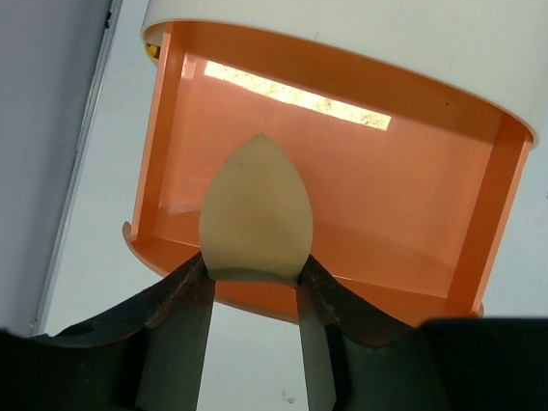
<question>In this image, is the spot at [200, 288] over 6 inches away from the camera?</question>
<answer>no</answer>
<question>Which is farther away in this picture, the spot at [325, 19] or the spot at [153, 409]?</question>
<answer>spot at [325, 19]</answer>
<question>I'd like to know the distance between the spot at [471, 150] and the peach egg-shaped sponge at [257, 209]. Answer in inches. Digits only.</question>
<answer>5.8</answer>
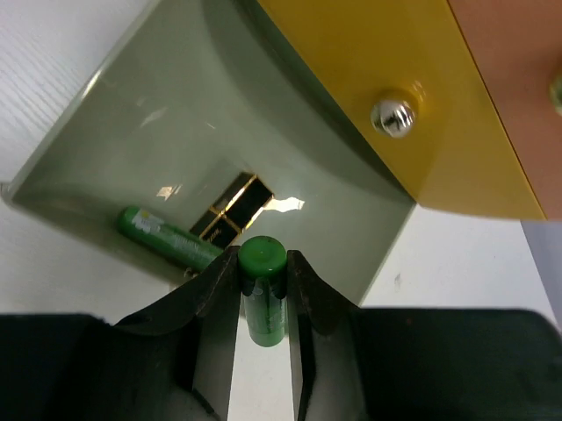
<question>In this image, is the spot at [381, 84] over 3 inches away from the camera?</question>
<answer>yes</answer>
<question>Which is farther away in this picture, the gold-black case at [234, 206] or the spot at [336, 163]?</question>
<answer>spot at [336, 163]</answer>
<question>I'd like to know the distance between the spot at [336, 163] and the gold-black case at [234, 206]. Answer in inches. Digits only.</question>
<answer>3.8</answer>
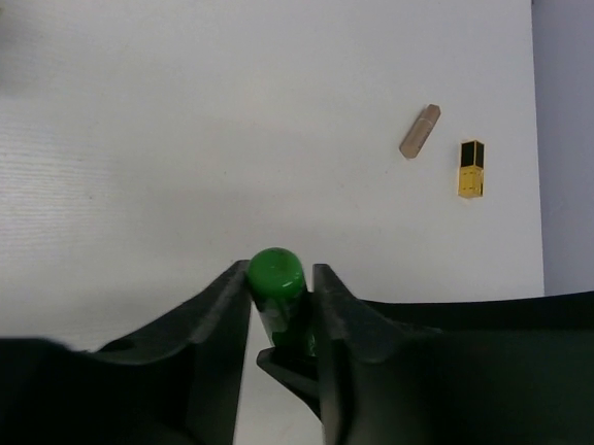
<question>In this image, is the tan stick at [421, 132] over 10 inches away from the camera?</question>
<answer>yes</answer>
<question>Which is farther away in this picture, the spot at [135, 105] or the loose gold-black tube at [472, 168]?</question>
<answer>loose gold-black tube at [472, 168]</answer>
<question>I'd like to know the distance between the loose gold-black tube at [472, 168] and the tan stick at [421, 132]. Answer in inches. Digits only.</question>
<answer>4.4</answer>
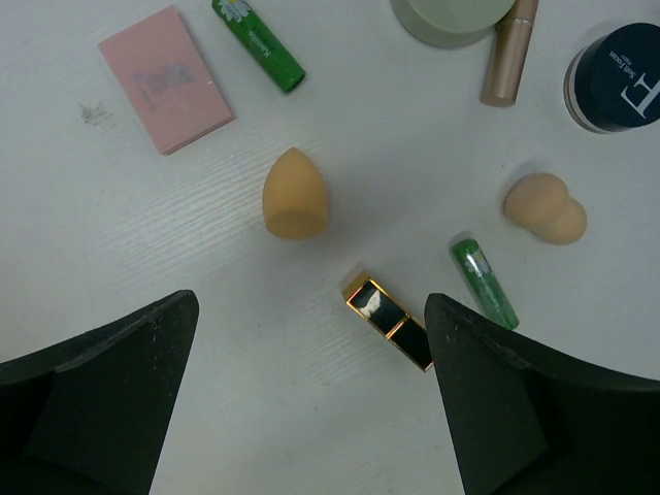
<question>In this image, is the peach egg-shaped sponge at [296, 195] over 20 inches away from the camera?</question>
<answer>no</answer>
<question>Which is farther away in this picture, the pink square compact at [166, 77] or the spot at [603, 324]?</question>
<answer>spot at [603, 324]</answer>
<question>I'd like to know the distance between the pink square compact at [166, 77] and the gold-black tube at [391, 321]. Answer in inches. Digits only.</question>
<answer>8.1</answer>
